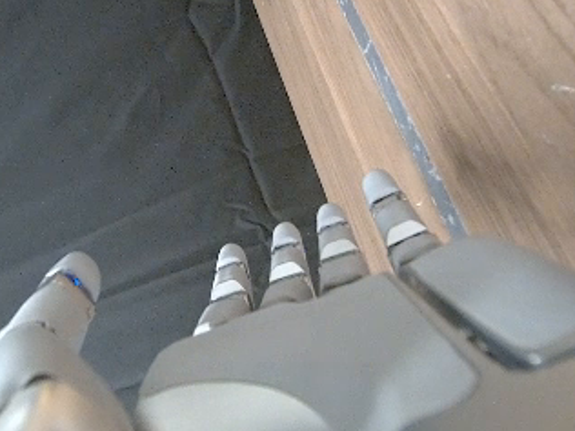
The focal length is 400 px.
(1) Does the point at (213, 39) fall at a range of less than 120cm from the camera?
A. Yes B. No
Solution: A. Yes
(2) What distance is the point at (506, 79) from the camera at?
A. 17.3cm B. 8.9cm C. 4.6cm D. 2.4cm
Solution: A. 17.3cm
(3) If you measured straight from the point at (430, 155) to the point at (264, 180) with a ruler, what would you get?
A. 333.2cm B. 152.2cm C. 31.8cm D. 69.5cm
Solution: C. 31.8cm
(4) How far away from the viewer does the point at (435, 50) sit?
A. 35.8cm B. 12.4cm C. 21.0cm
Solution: C. 21.0cm
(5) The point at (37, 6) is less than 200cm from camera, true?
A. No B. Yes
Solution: B. Yes
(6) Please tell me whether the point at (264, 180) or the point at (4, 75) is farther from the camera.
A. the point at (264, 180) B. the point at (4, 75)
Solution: B. the point at (4, 75)
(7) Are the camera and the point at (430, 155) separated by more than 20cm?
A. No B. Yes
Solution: B. Yes
